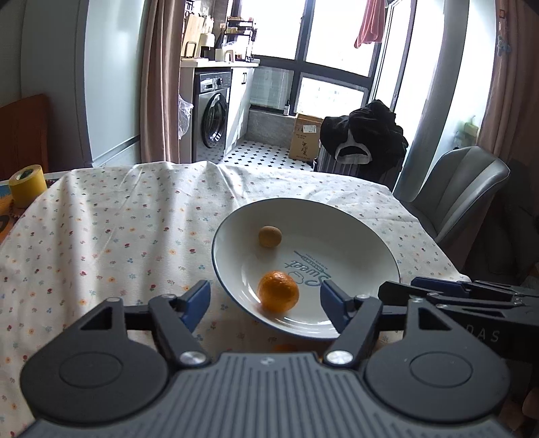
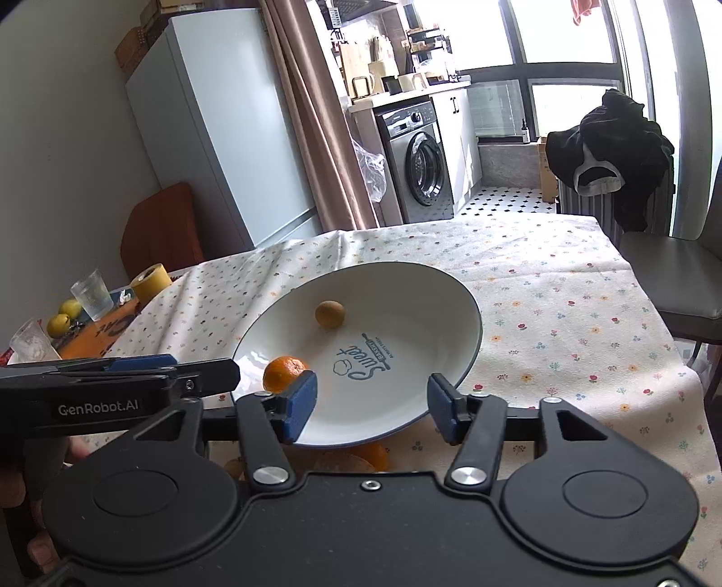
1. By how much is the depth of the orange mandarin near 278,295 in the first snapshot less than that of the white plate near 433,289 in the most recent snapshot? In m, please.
0.083
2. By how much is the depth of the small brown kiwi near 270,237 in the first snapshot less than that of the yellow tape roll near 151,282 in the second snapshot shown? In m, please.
0.236
